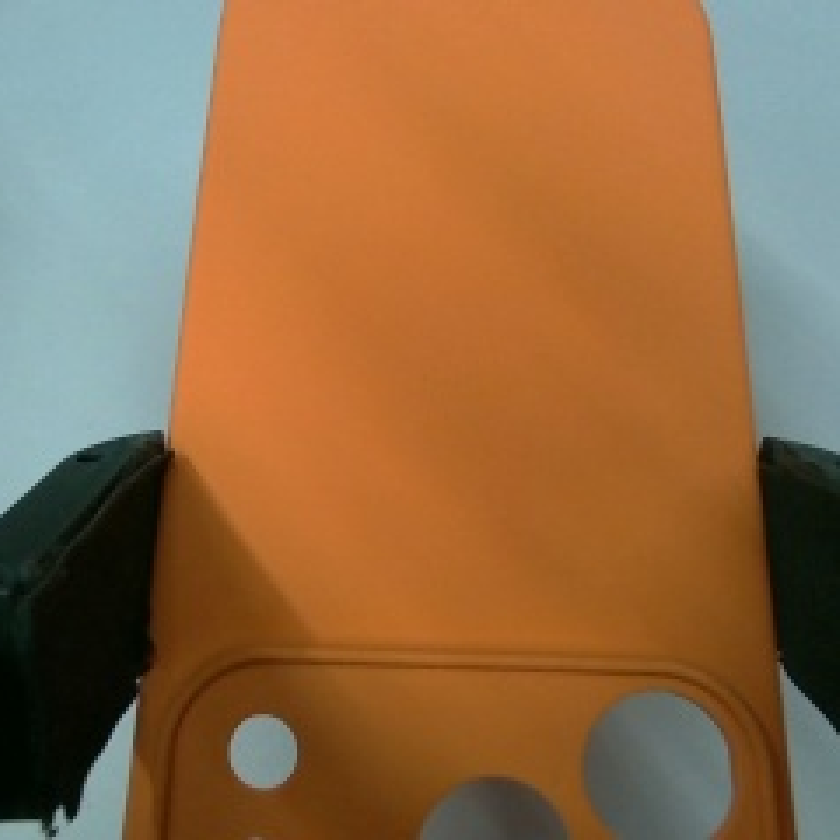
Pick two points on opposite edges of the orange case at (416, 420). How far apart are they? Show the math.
Physical size ~ 6.4 cm
Opposite edges: (173, 420), (750, 420)
Size in the image = 750 - 173 = 577 px
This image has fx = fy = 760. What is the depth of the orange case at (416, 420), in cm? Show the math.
Depth = focal length * physical size / size in the image = 760 * 6.4 / 577 = 8.4 cm
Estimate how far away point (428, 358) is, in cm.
8.7
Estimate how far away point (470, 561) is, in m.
0.080
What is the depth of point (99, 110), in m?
0.217
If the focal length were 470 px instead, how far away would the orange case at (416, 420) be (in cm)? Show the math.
Depth = focal length * physical size / size in the image = 470 * 6.4 / 577 = 5.2 cm
